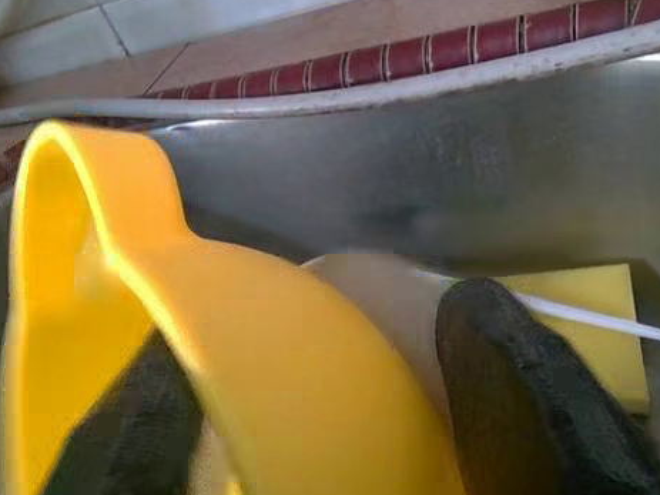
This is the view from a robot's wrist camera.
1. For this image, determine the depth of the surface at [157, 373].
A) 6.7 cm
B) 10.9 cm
A) 6.7 cm
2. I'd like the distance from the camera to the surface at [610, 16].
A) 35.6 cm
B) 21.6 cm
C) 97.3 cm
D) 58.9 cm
B) 21.6 cm
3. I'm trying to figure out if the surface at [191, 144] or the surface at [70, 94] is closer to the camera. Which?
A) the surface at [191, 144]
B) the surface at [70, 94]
A) the surface at [191, 144]
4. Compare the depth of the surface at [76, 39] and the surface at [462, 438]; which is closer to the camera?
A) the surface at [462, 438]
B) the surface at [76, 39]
A) the surface at [462, 438]
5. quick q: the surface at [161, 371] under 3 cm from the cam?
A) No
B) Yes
A) No
